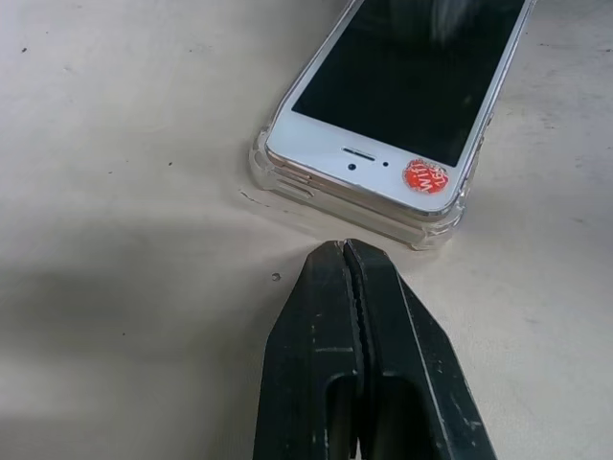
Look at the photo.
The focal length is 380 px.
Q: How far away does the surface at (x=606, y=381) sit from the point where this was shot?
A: 3.5 inches, roughly.
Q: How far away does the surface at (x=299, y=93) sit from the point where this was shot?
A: 4.5 inches, roughly.
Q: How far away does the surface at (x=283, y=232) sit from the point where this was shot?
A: 4.1 inches, roughly.
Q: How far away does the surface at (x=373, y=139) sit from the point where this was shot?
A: 4.2 inches, roughly.
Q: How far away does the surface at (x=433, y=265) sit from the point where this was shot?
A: 4.0 inches, roughly.
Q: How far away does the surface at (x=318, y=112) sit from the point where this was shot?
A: 4.4 inches, roughly.
